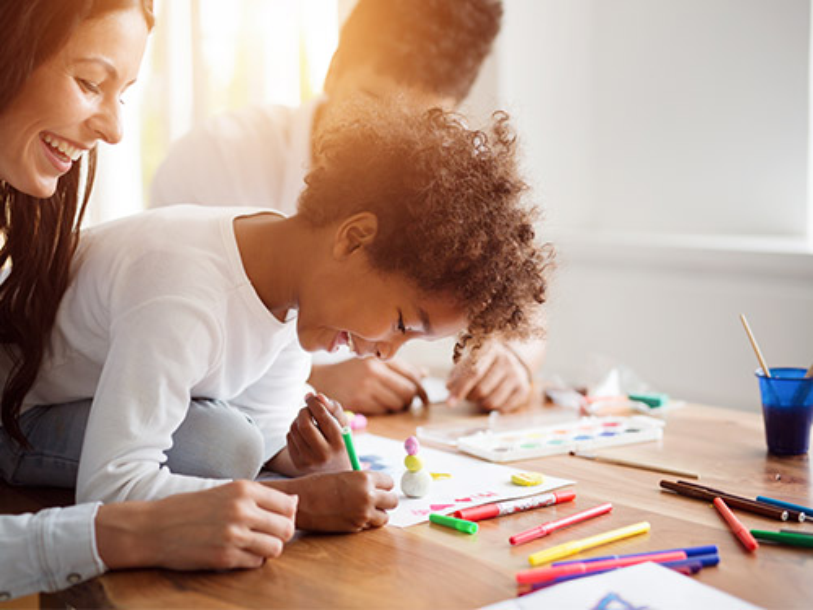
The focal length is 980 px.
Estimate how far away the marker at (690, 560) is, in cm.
94.6
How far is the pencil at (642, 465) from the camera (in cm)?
131.0
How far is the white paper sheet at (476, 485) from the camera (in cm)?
124.5
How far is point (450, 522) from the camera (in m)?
1.066
